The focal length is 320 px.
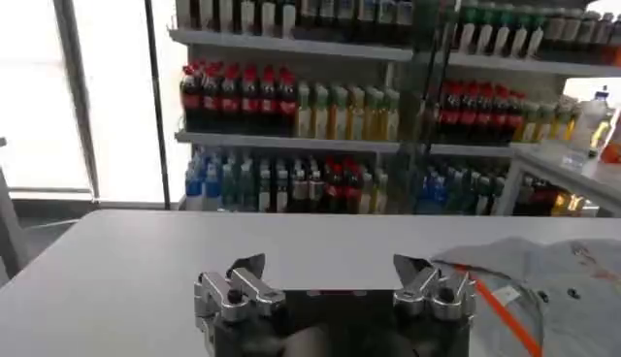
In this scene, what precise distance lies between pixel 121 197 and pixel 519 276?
2.150 m

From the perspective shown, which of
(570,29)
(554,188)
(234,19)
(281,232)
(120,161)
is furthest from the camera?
(120,161)

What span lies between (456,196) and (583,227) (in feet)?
2.810

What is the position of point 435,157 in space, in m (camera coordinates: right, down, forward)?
(0.609, -0.123, 1.573)

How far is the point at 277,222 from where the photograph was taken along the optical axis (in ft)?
1.727

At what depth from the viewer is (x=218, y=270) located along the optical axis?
40.6 centimetres

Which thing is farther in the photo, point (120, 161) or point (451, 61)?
point (120, 161)

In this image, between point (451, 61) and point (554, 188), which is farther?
point (554, 188)

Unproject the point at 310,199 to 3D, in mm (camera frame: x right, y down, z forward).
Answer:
(-2, 71, 1367)

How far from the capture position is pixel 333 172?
1340 mm

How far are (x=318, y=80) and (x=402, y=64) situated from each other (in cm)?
41.9

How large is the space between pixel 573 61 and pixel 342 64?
3.191 feet

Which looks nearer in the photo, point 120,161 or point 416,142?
point 416,142

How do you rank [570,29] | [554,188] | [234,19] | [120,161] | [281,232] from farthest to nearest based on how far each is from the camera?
[120,161]
[554,188]
[570,29]
[234,19]
[281,232]

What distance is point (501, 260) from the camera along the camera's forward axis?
432 mm

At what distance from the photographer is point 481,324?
1.159ft

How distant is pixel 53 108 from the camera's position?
5.802 ft

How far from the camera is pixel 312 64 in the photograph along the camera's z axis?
1501mm

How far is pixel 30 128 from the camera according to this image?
180.4 centimetres

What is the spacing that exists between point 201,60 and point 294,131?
57.2cm

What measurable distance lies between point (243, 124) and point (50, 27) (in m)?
1.263

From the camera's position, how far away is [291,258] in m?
0.441

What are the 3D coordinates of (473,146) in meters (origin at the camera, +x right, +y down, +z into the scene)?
(0.689, -0.156, 1.352)
